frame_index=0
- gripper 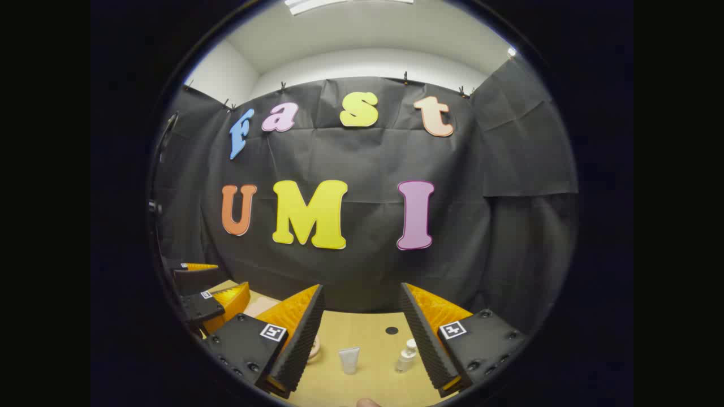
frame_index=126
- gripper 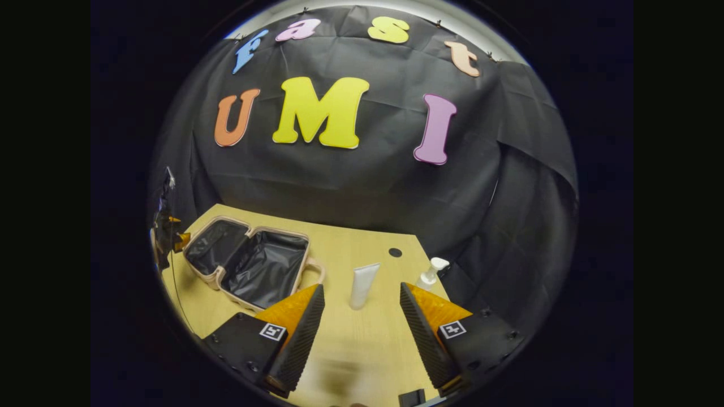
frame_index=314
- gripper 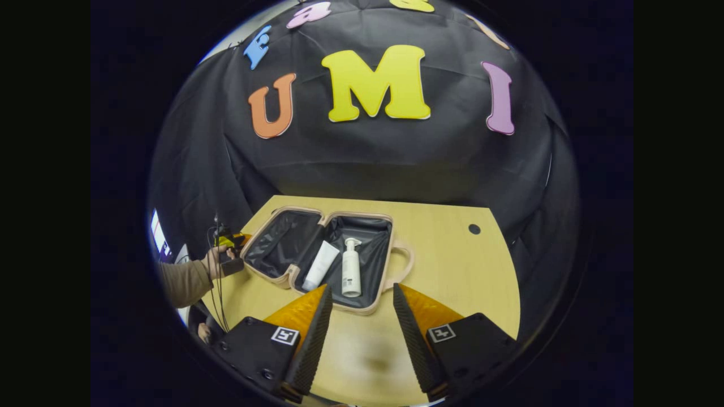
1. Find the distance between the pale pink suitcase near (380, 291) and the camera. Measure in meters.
0.40
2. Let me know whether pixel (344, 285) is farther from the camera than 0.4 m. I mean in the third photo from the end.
yes
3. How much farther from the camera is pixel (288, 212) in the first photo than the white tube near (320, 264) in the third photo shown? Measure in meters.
0.28
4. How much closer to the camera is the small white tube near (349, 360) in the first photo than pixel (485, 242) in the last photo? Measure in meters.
0.15
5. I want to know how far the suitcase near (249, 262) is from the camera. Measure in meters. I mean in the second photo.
0.49
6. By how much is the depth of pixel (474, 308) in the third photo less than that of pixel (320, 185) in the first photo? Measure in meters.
0.39
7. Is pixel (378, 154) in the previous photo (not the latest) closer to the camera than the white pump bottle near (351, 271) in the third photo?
no
